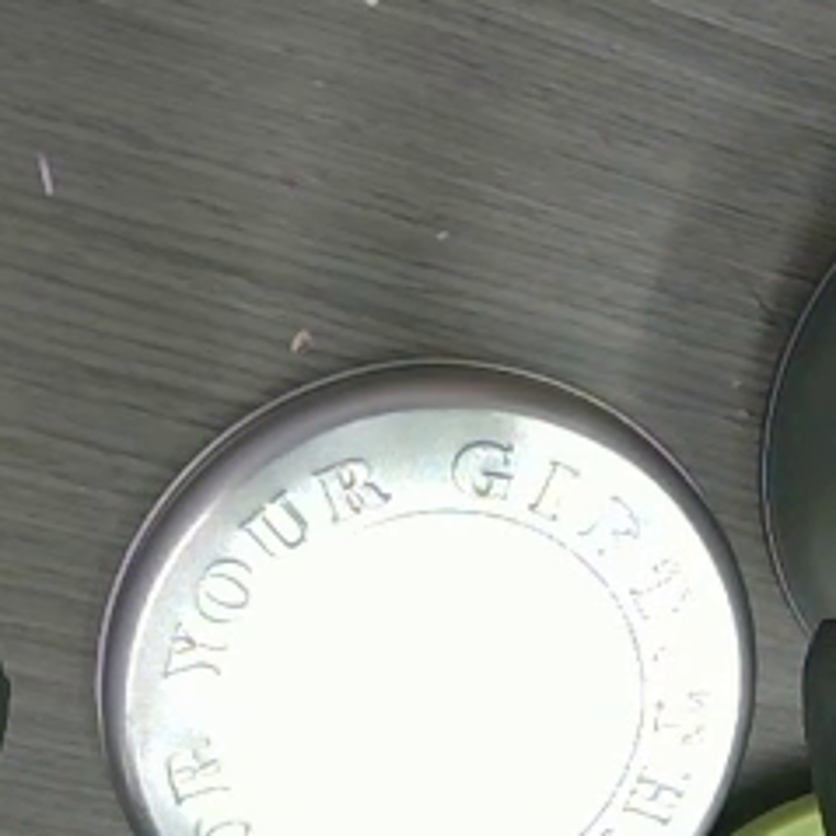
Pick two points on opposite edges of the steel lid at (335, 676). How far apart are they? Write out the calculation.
Actual span ≈ 13.0 cm
Endpoints: (99, 676), (750, 676)
Span in pixels = 750 - 99 = 651 px
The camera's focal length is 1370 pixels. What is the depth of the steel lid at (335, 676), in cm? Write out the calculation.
Distance from the camera = focal length × actual span / span in pixels = 1370 × 13.0 / 651 = 27.4 cm
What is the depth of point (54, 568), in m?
0.269
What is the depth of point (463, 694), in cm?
27.2
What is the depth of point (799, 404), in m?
0.270
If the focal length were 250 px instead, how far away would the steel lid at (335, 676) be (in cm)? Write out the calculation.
Distance from the camera = focal length × actual span / span in pixels = 250 × 13.0 / 651 = 5.0 cm
